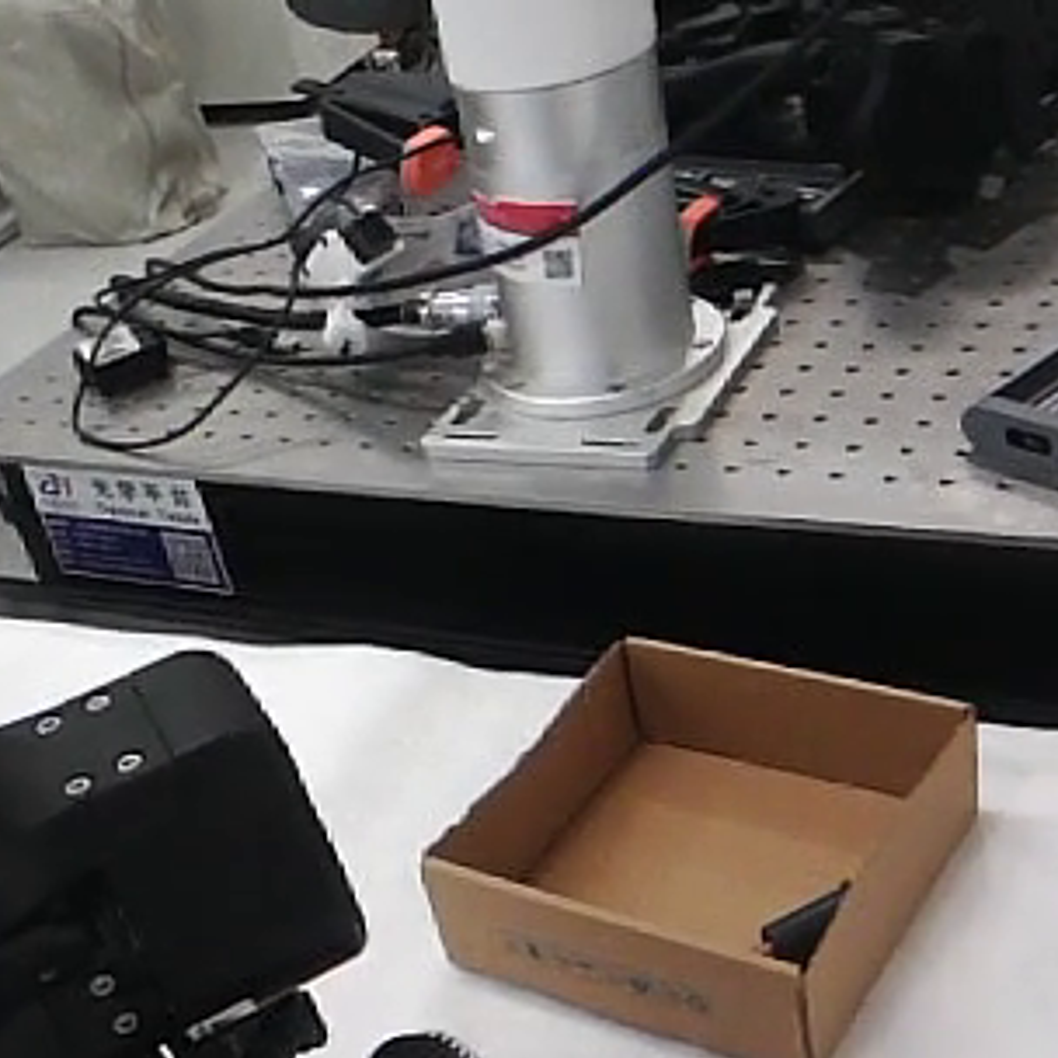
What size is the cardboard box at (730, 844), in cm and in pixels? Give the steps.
True span ≈ 15.8 cm
Edge pixels: (510, 773), (923, 907)
Apparent span = √((923 − 510)² + (907 − 773)²) = 434 px
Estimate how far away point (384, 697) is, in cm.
76.5
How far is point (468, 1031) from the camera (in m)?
0.594
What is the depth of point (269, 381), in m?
0.922
